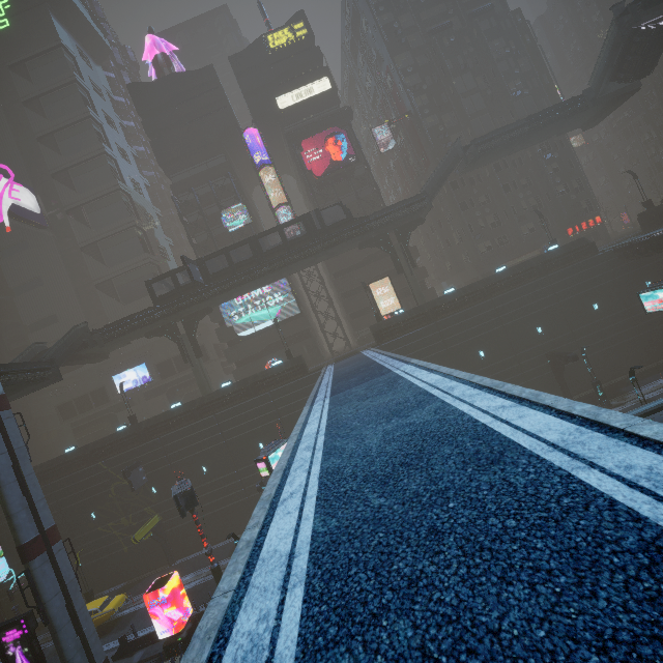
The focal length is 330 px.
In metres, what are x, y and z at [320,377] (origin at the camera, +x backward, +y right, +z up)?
(-23.16, -0.76, -3.22)

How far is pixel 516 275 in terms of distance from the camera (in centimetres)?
3356

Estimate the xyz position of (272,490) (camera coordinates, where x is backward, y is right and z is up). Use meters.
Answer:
(-5.89, -1.04, -2.82)

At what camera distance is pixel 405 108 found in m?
45.3

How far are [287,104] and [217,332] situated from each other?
31949 millimetres

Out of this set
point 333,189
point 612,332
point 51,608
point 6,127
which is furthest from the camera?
point 6,127

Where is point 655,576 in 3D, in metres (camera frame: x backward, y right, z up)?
(-2.00, 1.95, -1.48)

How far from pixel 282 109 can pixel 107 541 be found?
178 feet

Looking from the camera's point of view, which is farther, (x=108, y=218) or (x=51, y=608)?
(x=108, y=218)

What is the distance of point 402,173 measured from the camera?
5559 centimetres

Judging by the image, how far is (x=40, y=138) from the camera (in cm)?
5022

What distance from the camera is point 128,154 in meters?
57.8

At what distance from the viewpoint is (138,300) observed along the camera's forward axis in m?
49.0

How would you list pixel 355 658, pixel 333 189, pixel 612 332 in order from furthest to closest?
pixel 333 189, pixel 612 332, pixel 355 658

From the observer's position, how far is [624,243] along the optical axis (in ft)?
100

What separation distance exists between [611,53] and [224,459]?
52986 millimetres

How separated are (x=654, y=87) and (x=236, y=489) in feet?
293

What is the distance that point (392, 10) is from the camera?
43.8 meters

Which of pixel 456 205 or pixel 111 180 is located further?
pixel 111 180

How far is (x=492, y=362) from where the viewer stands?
33000 mm

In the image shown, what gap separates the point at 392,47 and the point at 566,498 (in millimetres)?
56745

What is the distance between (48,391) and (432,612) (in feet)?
225
